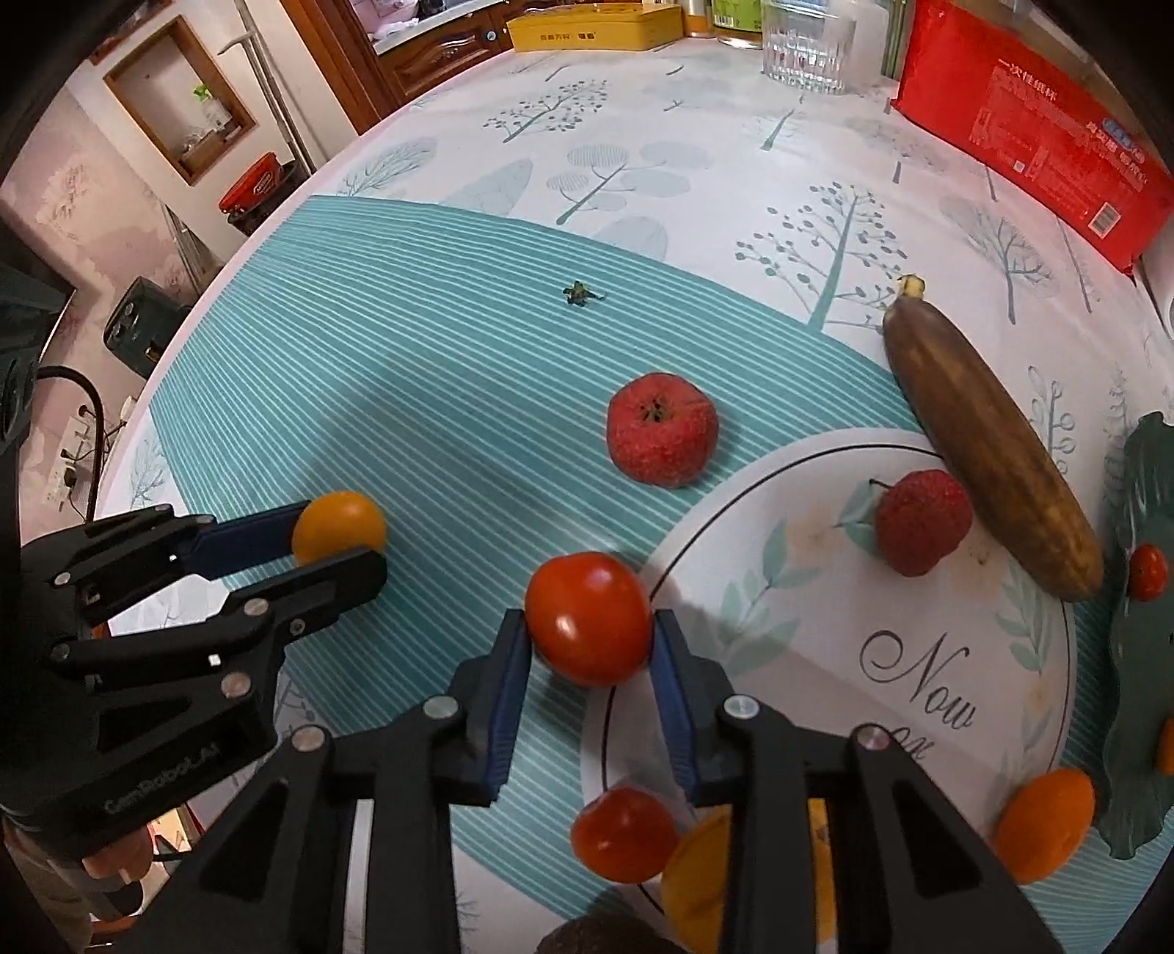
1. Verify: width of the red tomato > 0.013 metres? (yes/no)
yes
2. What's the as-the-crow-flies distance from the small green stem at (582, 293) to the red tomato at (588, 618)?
A string stretched from the small green stem to the red tomato would measure 0.128 metres.
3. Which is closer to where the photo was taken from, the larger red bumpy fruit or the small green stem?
In the comparison between the larger red bumpy fruit and the small green stem, the closer to the camera is the larger red bumpy fruit.
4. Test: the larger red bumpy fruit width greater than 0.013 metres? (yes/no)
yes
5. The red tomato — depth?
The scene depth at the red tomato is 0.105 metres.
